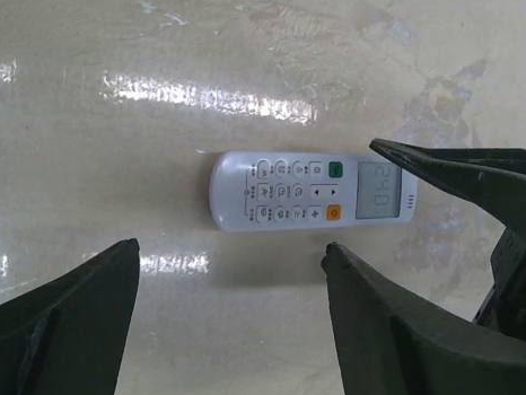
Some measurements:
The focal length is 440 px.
<question>From the fingertips, how far forward (along the gripper axis) is the white remote control at [274, 190]?</question>
<answer>8.1 centimetres</answer>
<question>What's the lateral misalignment of the white remote control at [274, 190] relative to the jaws?</question>
<answer>right: 2.0 centimetres</answer>
